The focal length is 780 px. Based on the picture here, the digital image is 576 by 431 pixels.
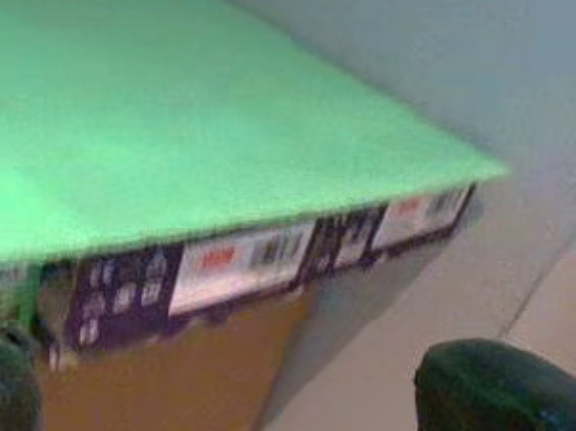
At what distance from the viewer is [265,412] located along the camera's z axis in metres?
0.63

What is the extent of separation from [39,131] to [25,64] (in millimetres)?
70

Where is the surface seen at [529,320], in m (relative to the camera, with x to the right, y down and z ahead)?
(0.137, 0.062, 0.470)

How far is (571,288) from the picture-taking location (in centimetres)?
48.3

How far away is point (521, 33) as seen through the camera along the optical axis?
0.45 m

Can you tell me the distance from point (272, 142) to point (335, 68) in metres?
0.15

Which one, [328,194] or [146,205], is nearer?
[146,205]

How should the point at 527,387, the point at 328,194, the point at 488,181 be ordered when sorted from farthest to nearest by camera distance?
the point at 488,181 > the point at 328,194 > the point at 527,387

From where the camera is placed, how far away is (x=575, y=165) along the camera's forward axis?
1.442 ft

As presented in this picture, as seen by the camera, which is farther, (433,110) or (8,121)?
(433,110)

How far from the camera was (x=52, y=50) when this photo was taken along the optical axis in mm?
389

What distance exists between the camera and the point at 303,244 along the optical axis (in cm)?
34.9

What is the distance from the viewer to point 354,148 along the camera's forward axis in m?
0.40

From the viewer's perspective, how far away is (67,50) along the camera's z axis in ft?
1.30

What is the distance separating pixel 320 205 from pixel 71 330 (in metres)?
0.12

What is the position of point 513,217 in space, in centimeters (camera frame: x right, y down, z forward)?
(12.4, 0.2, 46.1)

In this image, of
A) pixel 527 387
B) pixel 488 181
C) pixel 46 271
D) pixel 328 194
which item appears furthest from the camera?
pixel 488 181

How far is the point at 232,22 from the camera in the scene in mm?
519

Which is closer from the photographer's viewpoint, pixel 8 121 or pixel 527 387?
pixel 527 387

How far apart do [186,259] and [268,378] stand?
0.933ft

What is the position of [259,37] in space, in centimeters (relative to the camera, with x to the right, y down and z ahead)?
(-2.0, -11.1, 50.8)

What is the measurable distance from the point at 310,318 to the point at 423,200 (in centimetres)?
17.9

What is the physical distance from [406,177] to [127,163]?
14.5 centimetres
